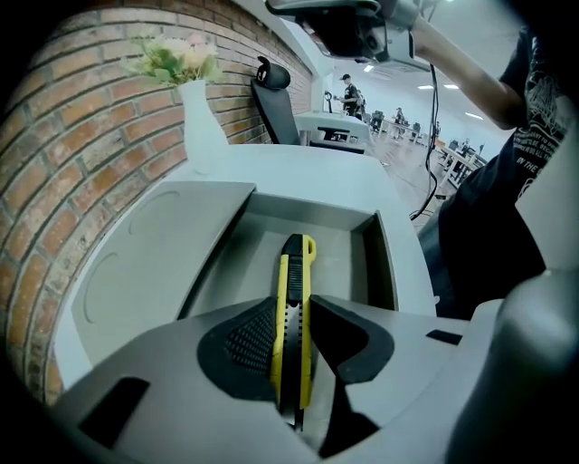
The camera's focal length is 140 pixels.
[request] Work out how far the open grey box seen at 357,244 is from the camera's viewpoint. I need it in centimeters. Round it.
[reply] It's roughly 16 cm from the lens.
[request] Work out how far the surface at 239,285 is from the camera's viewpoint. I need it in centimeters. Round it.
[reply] It's roughly 12 cm from the lens.
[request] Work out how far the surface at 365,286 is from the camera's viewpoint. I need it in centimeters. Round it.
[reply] It's roughly 13 cm from the lens.
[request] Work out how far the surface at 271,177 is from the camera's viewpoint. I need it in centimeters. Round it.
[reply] It's roughly 26 cm from the lens.
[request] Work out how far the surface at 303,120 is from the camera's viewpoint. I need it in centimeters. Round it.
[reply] It's roughly 113 cm from the lens.
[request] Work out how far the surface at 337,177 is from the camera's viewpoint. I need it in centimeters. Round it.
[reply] It's roughly 26 cm from the lens.
